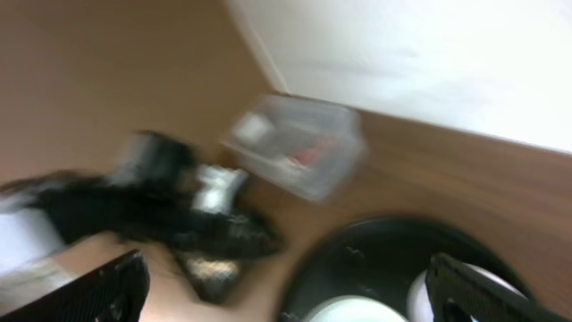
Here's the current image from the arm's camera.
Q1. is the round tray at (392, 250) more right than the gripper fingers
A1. yes

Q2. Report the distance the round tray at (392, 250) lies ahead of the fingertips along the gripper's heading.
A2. 297 mm

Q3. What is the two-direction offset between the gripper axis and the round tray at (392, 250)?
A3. right: 176 mm / down: 260 mm

